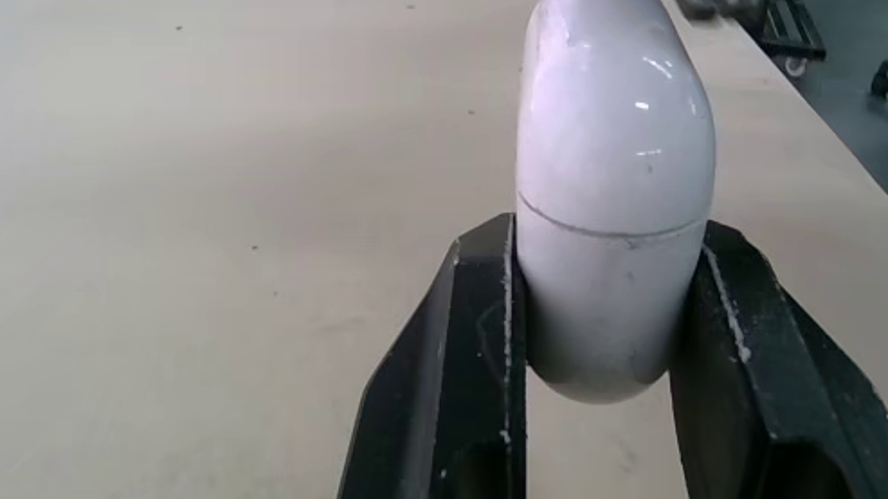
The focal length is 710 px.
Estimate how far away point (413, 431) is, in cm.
6.0
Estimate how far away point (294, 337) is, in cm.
16.1
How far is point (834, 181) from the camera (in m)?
0.24
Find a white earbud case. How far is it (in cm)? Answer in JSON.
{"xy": [611, 173], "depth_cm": 6.5}
